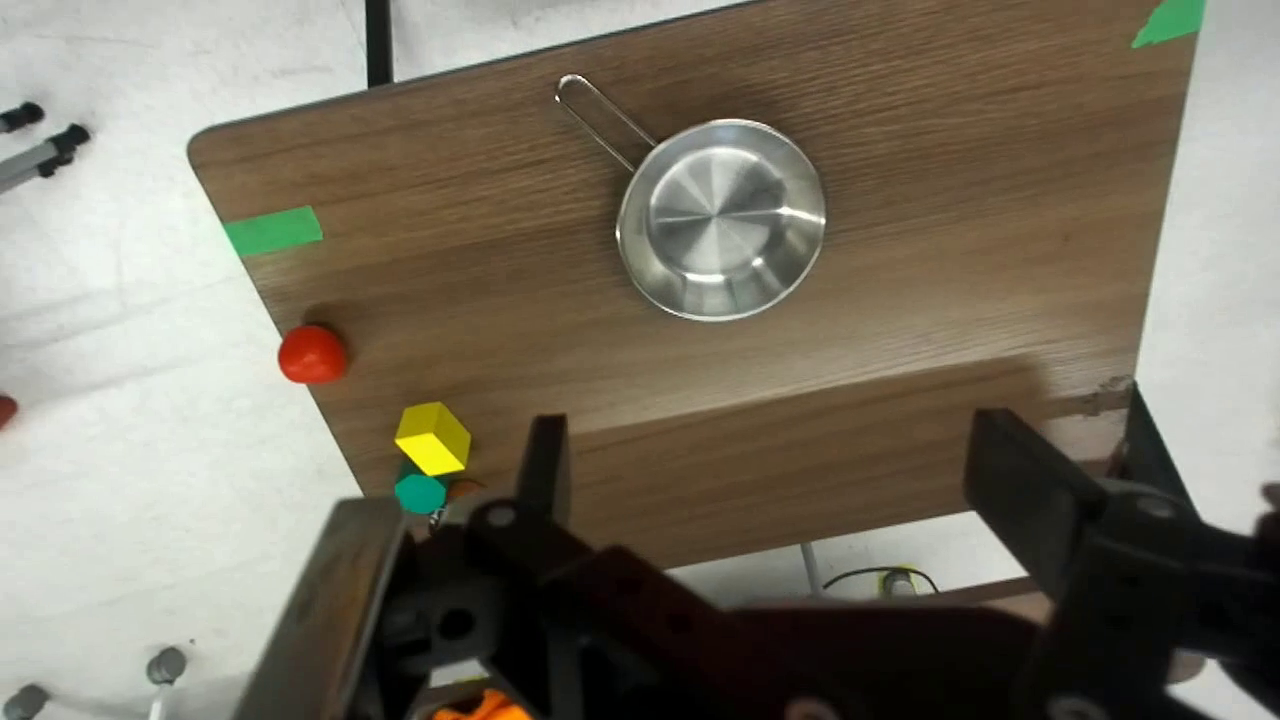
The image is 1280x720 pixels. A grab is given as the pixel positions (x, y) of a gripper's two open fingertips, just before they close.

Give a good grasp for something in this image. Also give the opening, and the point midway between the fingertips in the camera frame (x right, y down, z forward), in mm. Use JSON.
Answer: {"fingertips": [[275, 322], [362, 373]], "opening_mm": 66, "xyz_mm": [-222, -8, 511]}

